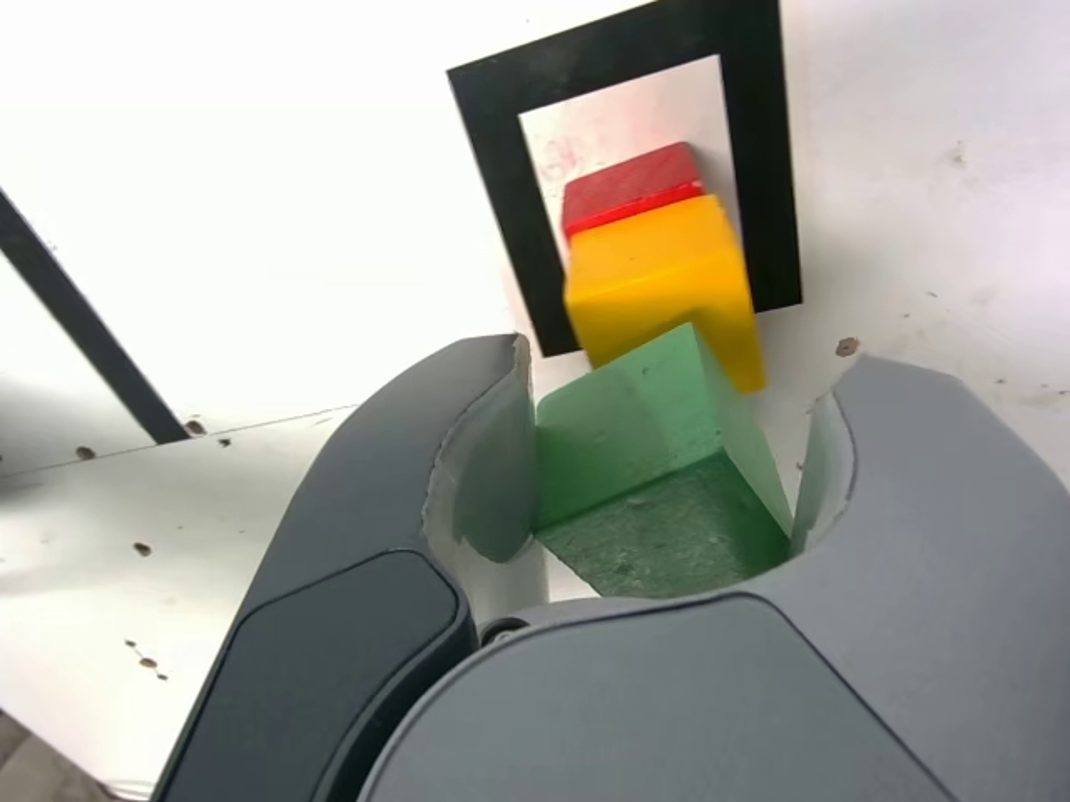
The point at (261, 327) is 0.0 cm above the table.
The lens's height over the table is 21.7 cm.
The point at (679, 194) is 4.1 cm above the table.
